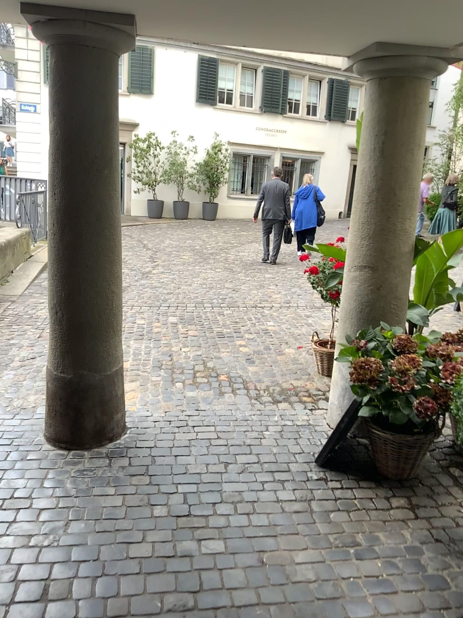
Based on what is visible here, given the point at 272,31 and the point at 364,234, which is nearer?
the point at 272,31

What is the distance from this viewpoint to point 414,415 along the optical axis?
8.07ft

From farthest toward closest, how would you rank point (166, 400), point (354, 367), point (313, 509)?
point (166, 400) → point (354, 367) → point (313, 509)

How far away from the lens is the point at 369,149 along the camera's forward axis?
9.43 feet

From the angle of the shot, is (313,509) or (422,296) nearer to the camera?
(313,509)

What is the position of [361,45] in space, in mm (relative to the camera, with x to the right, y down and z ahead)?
(667, -1302, 2605)

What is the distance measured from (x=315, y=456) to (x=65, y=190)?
76.6 inches

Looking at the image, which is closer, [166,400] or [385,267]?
[385,267]

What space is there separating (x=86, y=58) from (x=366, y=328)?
6.71 feet

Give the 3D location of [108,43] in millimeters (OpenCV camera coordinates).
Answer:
(-571, -1208, 2395)

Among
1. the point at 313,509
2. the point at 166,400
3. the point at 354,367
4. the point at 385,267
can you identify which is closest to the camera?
the point at 313,509

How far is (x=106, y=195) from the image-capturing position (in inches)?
102

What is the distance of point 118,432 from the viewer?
9.48 feet

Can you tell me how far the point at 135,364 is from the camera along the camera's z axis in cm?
416

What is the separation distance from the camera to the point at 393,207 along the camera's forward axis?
9.20 feet

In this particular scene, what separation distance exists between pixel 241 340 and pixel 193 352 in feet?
1.94

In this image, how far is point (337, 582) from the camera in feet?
6.34

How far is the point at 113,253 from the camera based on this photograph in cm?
268

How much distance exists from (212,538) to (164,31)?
2.38 metres

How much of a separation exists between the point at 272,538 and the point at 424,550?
634mm

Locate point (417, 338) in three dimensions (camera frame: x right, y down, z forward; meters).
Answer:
(1.02, 0.20, 2.81)

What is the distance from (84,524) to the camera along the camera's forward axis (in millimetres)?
2180

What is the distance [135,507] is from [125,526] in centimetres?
14
